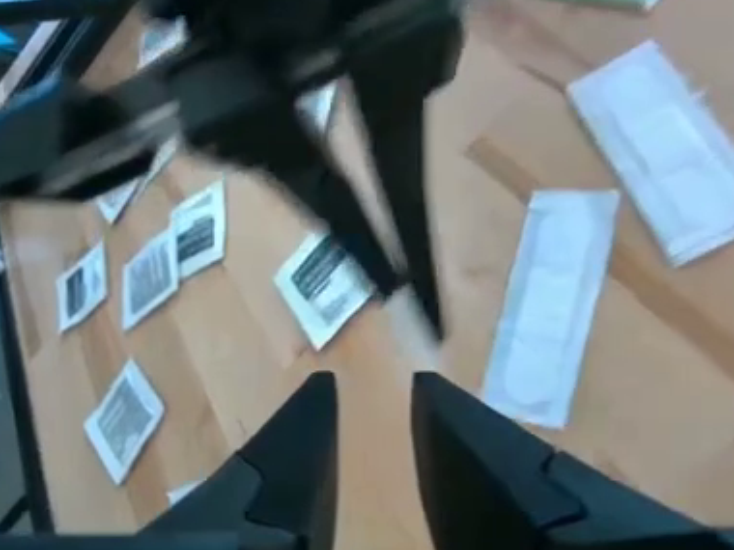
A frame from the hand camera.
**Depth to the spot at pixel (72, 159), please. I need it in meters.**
about 0.168m

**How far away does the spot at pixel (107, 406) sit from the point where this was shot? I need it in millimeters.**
about 368mm

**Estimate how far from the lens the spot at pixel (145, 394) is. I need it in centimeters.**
about 35.0cm

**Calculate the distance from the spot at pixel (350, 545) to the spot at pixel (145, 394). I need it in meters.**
about 0.164m

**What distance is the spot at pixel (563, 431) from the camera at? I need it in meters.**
about 0.217m

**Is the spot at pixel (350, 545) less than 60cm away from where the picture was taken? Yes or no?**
yes

